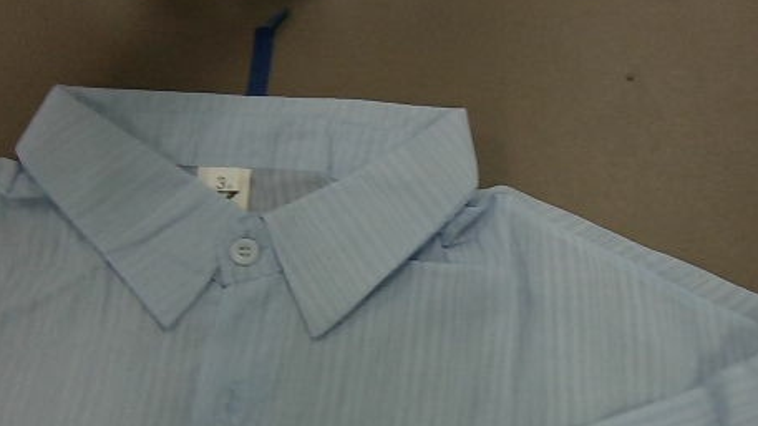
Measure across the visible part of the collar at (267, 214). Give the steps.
Real size ~ 18.1 cm
Opposite edges: (56, 205), (445, 223)
Apparent size = sqrt((445 - 56)**2 + (223 - 205)**2) = 389 px
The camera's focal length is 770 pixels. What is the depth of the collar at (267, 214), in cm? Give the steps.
Distance from the camera = focal length * real size / apparent size = 770 * 18.1 / 389 = 35.8 cm
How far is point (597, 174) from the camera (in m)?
0.37
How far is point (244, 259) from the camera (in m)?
0.35
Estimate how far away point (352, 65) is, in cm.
38.6
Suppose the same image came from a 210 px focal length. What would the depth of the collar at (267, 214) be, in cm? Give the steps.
Distance from the camera = focal length * real size / apparent size = 210 * 18.1 / 389 = 9.8 cm
